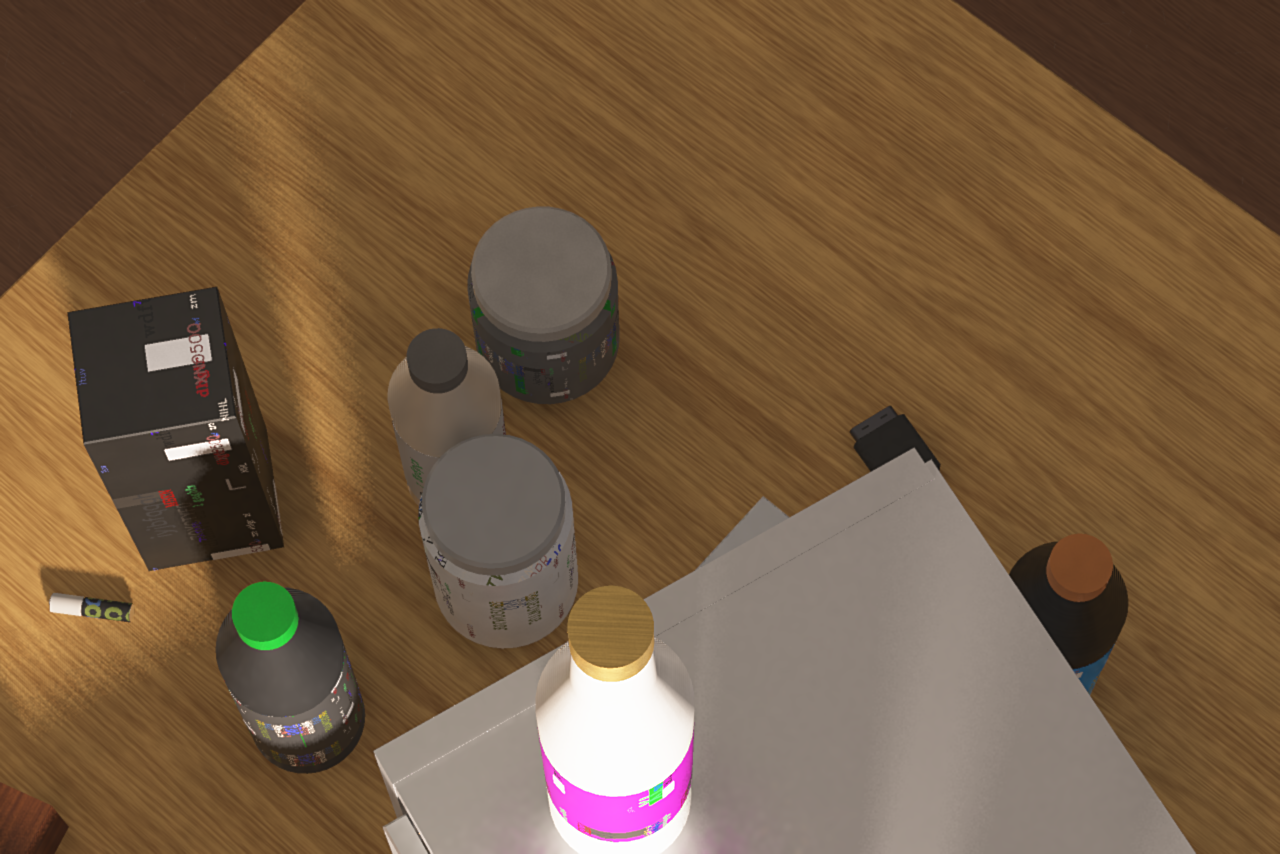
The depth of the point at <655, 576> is 1.54 metres.
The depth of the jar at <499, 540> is 1.41 metres.
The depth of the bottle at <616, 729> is 1.03 metres.
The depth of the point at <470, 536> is 1.42 metres.
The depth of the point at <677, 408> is 1.58 metres.
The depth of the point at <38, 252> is 2.33 metres.
